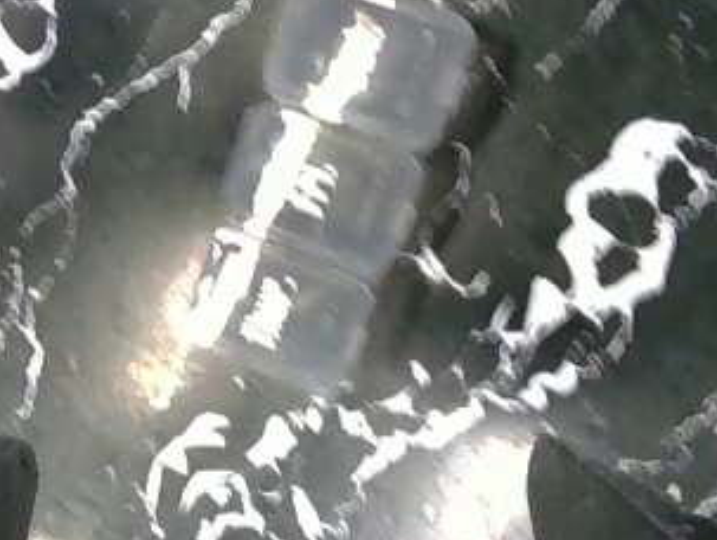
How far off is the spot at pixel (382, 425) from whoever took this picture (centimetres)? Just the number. 22.4
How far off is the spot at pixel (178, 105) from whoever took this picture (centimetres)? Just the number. 22.6
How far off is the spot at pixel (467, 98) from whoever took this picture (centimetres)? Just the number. 20.8
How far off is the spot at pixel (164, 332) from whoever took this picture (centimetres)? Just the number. 23.5
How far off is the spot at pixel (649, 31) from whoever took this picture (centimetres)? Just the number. 19.7
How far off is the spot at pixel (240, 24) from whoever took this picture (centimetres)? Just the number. 21.9
